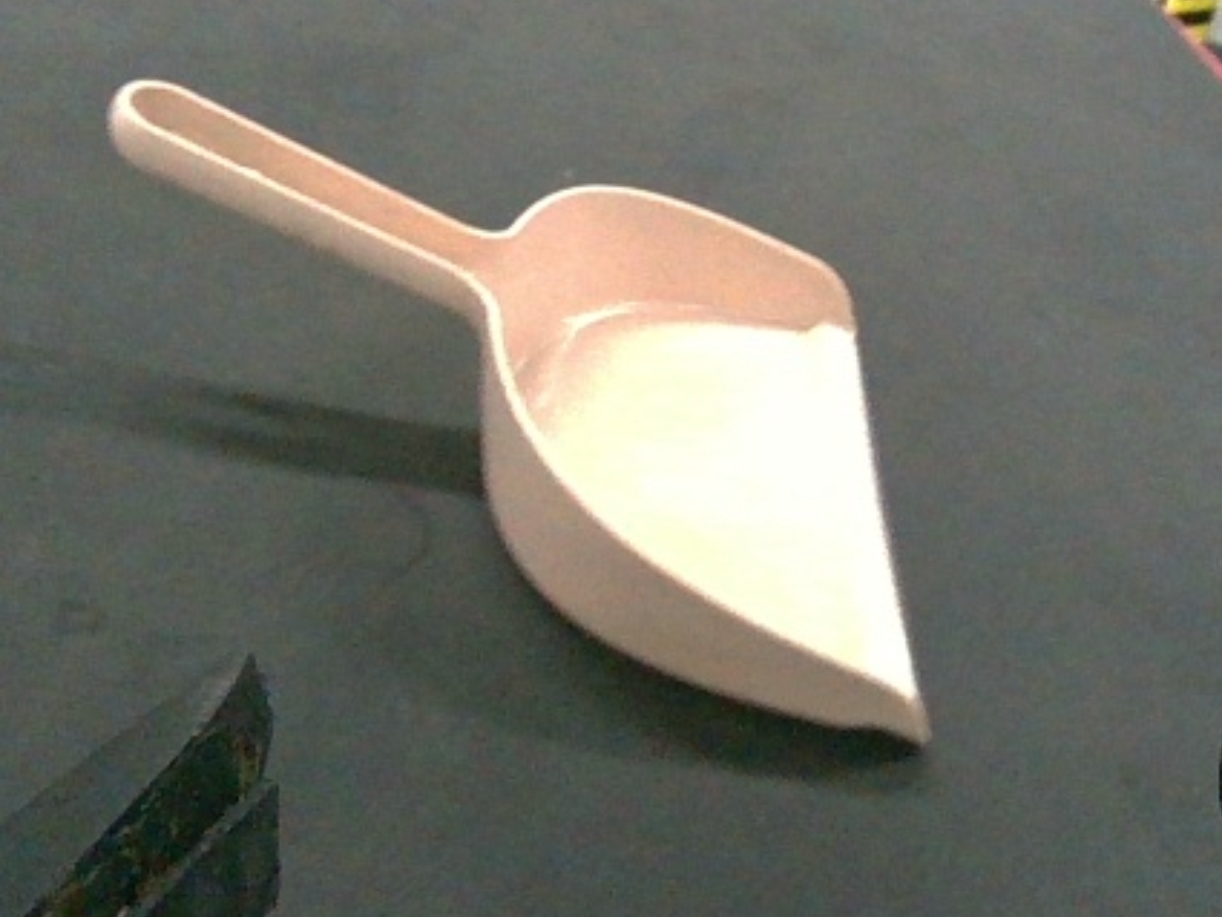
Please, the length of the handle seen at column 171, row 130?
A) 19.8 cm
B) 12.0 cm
B) 12.0 cm
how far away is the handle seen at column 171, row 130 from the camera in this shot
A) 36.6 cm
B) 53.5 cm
A) 36.6 cm
